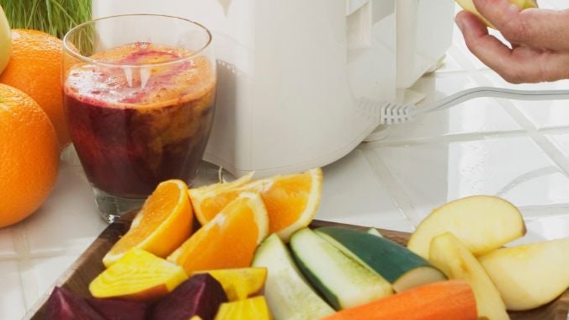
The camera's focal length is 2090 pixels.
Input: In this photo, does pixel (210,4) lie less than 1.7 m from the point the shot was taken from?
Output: Yes.
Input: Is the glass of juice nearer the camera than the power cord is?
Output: Yes.
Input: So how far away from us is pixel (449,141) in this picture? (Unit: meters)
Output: 1.30 m.
